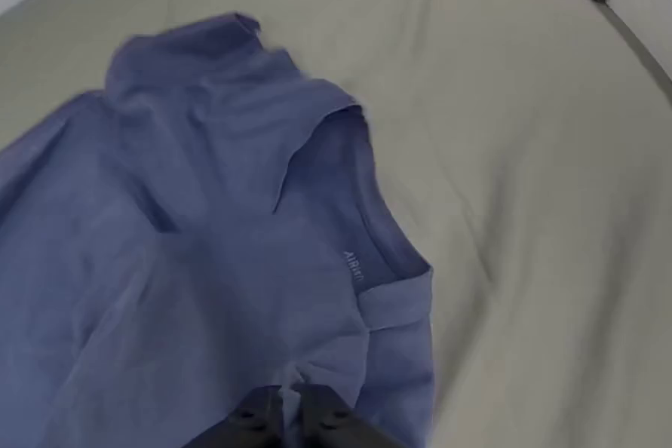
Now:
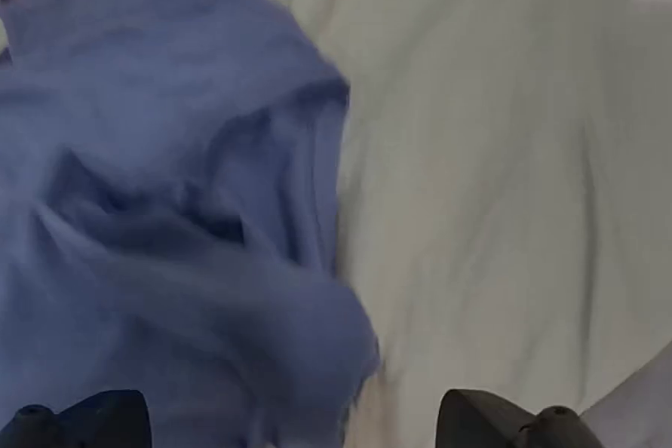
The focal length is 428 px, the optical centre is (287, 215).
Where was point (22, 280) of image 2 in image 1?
out of view
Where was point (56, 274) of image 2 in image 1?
out of view
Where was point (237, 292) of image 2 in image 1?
out of view
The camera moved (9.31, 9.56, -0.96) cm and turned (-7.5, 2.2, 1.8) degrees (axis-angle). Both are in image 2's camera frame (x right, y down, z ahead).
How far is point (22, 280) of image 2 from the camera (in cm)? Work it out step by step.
Match in image 1: out of view, so can't triangulate
Depth by eye ≈ 21.4 cm
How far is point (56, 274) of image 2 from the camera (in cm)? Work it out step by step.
Match in image 1: out of view, so can't triangulate
Depth by eye ≈ 21.0 cm
